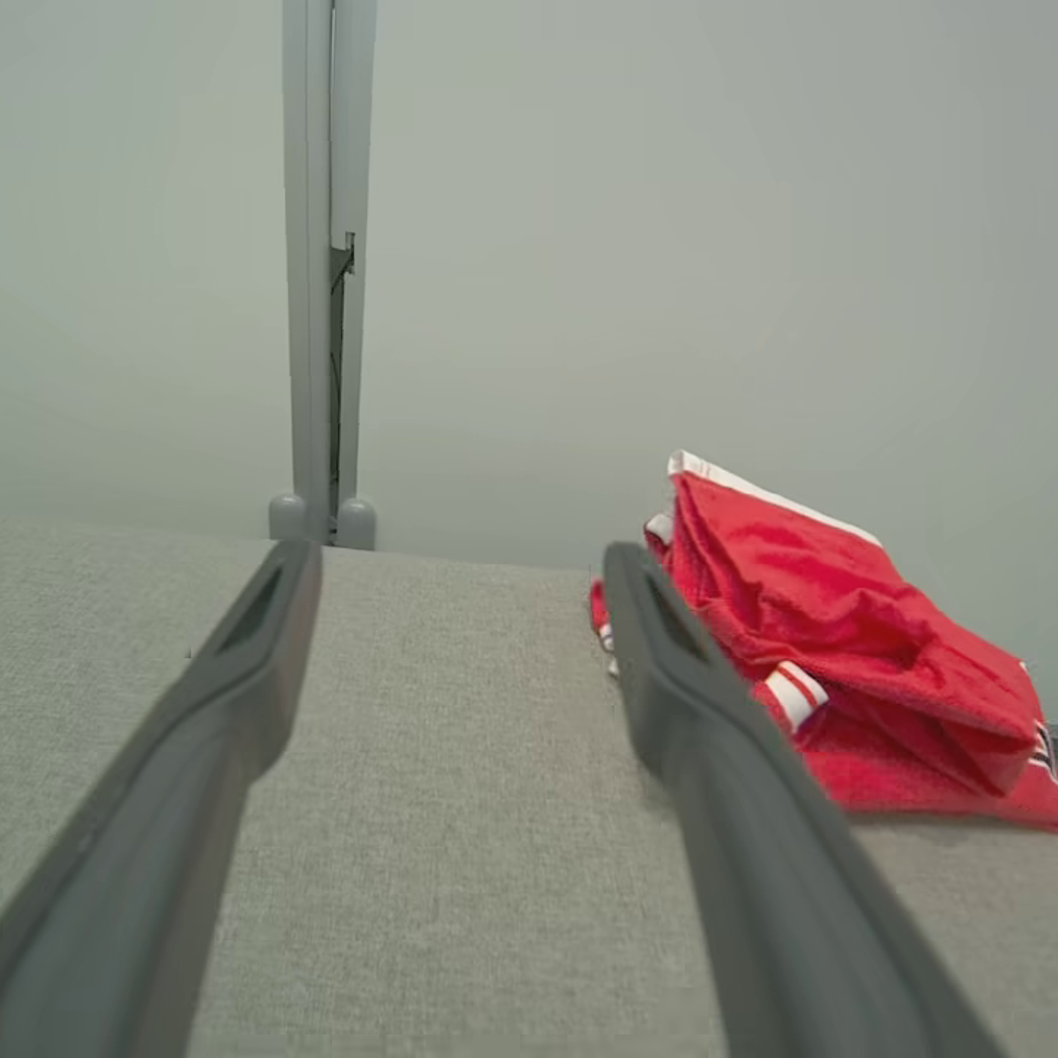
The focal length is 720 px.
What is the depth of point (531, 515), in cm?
74.6
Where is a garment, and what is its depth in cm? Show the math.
Pixel: (839, 660)
Opposite edges: (669, 517), (1049, 832)
Apparent size = sqrt((1049 - 669)^2 + (832 - 517)^2) = 494 px
Physical size ≈ 22.2 cm
Depth = focal length * physical size / apparent size = 720 * 22.2 / 494 = 32.4 cm
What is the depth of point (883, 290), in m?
0.62
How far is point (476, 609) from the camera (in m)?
0.41
